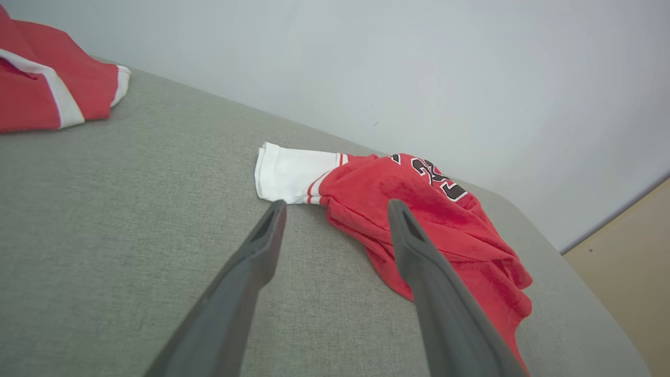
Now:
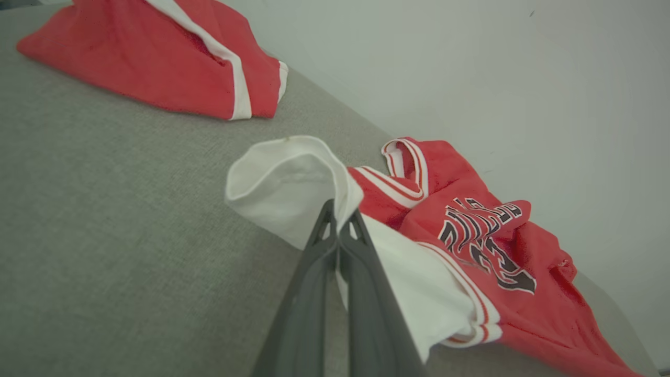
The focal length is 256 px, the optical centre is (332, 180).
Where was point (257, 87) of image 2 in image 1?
[85, 92]
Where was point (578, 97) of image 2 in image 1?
[414, 39]
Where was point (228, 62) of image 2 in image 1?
[41, 75]
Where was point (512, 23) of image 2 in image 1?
out of view
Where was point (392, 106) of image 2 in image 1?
[267, 87]
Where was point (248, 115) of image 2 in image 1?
[80, 120]
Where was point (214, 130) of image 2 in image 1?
[45, 140]
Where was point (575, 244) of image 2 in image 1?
[462, 162]
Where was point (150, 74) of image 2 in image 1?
out of view
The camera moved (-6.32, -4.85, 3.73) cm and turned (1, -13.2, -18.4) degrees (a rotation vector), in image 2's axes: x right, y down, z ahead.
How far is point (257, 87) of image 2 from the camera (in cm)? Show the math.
In image 1: (85, 92)
Lens distortion: too large to triangulate
Depth: about 21.6 cm
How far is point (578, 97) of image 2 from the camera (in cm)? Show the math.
In image 1: (414, 39)
Lens distortion: too large to triangulate
Depth: about 40.6 cm
